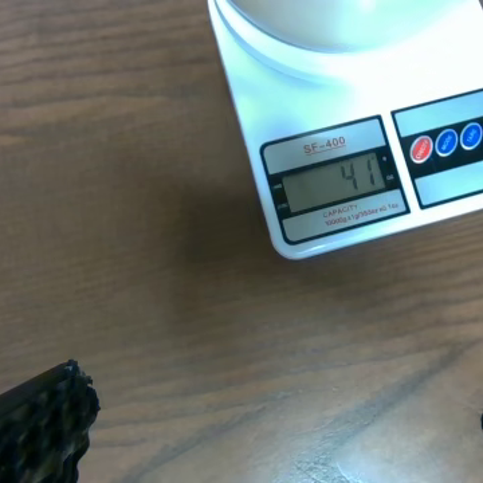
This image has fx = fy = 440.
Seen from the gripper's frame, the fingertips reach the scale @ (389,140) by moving 5.2cm right, 1.9cm up and 16.0cm forward.
